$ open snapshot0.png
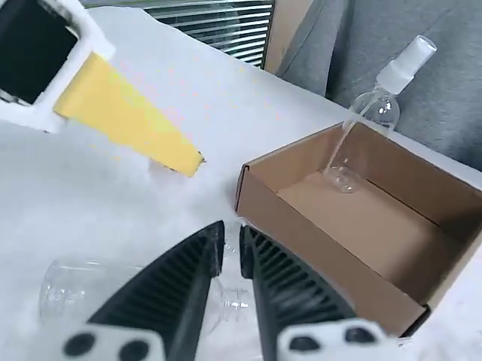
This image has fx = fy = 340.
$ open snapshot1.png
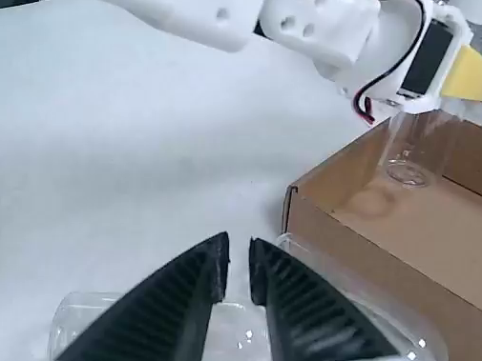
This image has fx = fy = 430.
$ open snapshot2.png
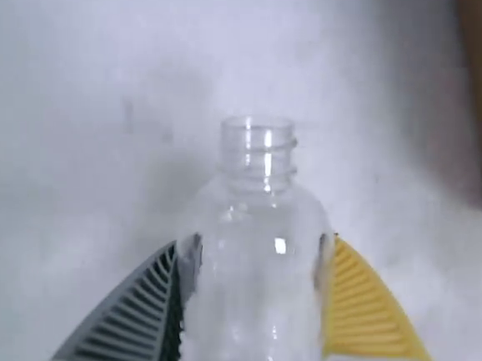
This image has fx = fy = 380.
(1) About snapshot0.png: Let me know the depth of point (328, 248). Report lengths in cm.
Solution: 21.9 cm
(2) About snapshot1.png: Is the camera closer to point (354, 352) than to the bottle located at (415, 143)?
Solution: yep
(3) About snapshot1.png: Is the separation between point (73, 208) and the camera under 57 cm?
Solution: yep
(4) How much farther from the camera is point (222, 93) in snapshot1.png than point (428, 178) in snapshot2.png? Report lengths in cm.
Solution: 28.6 cm
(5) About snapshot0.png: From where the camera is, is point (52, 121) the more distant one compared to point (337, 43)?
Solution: nope
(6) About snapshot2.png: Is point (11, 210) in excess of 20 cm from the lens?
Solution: nope
